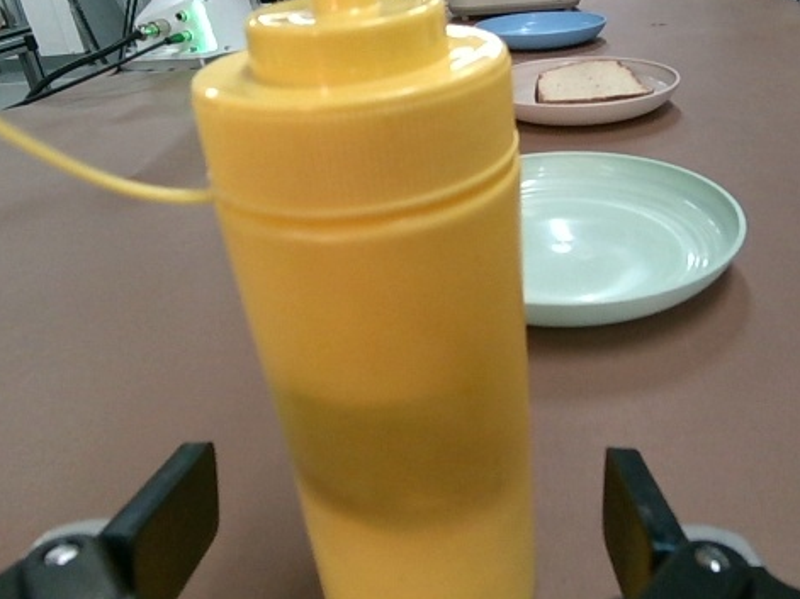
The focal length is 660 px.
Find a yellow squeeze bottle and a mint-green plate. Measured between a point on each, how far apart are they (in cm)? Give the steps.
Yellow squeeze bottle: at (360, 136), depth ≈ 10.4 cm
Mint-green plate: at (629, 236), depth ≈ 39.2 cm
Gap in the image plane ≈ 11.8 cm
Depth gap = 39.2 − 10.4 = 28.8 cm
Straight-line distance = √(gap in the image plane² + depth gap²) = √(11.8² + 28.8²) = 31.1 cm
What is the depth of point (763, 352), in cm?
29.3
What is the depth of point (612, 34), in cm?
97.7
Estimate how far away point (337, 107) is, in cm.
10.3
